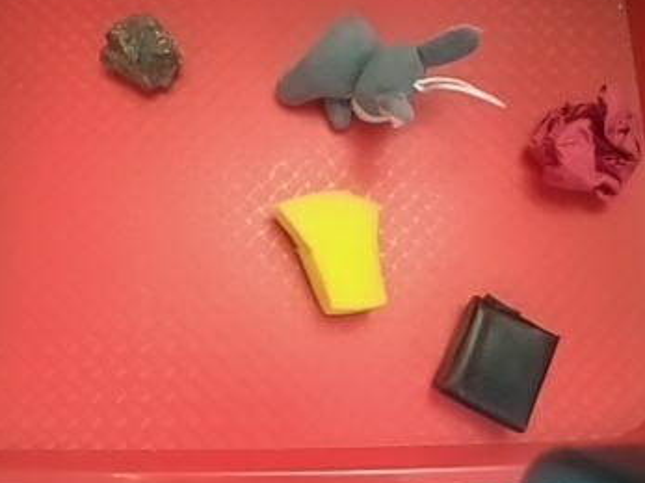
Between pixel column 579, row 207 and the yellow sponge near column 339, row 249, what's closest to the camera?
the yellow sponge near column 339, row 249
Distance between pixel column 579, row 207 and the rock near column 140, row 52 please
about 22.2 cm
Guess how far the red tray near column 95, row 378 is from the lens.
about 27.4 cm
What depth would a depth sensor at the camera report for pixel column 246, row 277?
about 28.7 cm
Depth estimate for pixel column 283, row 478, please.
about 25.5 cm
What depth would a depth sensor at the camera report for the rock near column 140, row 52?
about 28.8 cm
